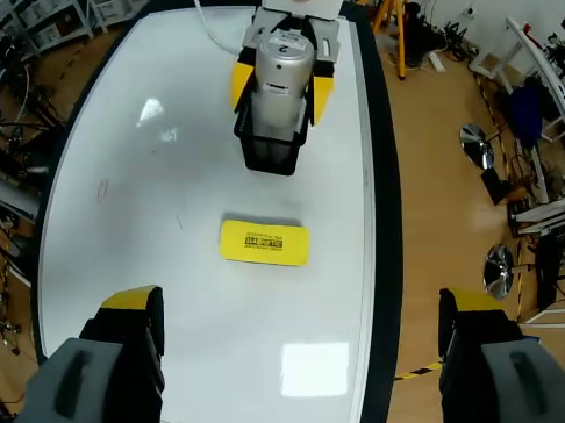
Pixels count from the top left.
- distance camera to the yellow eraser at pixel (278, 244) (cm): 29.0
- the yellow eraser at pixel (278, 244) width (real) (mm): 46
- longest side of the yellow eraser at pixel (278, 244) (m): 0.108
